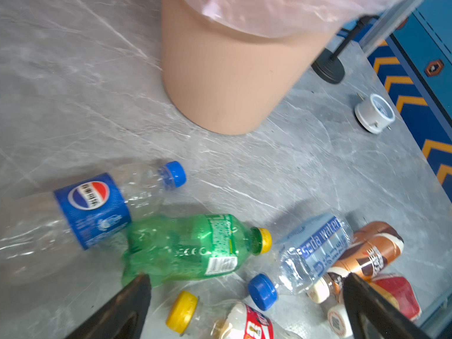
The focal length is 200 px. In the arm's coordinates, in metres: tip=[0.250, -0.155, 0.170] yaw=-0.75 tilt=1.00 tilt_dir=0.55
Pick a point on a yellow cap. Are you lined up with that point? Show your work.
Yellow cap: at (183, 313)
Where the gripper would land if lowered straight down: (190, 284)
Gap right in the picture ≈ -0.011 m
Gap up in the picture ≈ -0.021 m
Picture right, in the arm's axes = (cos(yaw), sin(yaw)) = (cos(-0.75), sin(-0.75)) = (0.732, -0.682)
Picture up, in the arm's axes = (-sin(yaw), cos(yaw)) = (0.682, 0.732)
Move = gap right * picture right + gap up * picture up = -0.011 * (0.732, -0.682) + (-0.021) * (0.682, 0.732) = (-0.022, -0.008) m
Goal = tip + move = (0.250, -0.155) + (-0.022, -0.008) = (0.228, -0.163) m
Distance to move = sqrt((-0.022)^2 + (-0.008)^2) = 0.023 m
Lined up (within 0.02 m)? 0.023 >= 0.02, so no
